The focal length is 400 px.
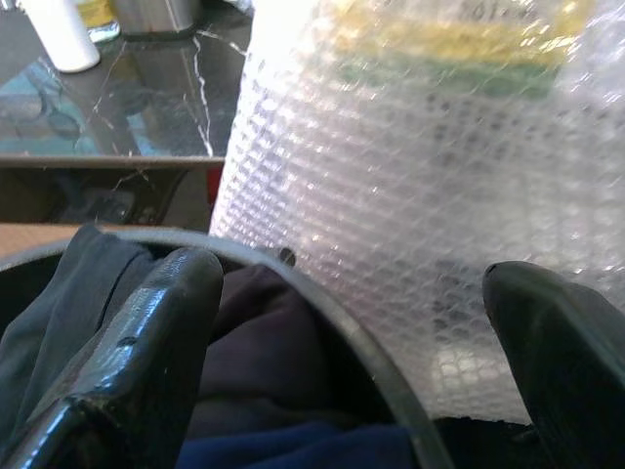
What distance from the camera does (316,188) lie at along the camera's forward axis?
0.17 meters

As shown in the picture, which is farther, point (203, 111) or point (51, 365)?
point (203, 111)

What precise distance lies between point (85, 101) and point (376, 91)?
489 millimetres

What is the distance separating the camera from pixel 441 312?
0.18 m

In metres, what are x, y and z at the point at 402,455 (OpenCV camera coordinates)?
(0.028, 0.071, 0.127)

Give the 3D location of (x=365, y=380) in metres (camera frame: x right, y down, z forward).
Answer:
(0.019, 0.058, 0.157)

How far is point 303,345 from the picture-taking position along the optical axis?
16.0cm

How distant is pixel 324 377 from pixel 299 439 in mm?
39

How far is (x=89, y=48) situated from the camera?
53.8 cm

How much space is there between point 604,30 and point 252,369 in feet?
0.49

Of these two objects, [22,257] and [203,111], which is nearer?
[22,257]

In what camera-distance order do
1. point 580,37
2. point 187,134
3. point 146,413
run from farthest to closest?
1. point 187,134
2. point 580,37
3. point 146,413

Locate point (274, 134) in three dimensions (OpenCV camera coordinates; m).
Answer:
(-0.018, -0.044, 0.177)

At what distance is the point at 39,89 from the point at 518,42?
23.68 inches

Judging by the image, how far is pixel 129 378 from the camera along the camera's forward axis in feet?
0.19

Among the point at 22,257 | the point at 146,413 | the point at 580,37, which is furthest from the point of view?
the point at 22,257

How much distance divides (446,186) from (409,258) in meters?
0.04

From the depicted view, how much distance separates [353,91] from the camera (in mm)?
138

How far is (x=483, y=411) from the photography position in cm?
20.7

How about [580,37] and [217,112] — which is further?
[217,112]

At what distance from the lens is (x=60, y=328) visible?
172 millimetres

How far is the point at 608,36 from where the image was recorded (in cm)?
10.7

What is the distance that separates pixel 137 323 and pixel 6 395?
0.16 m
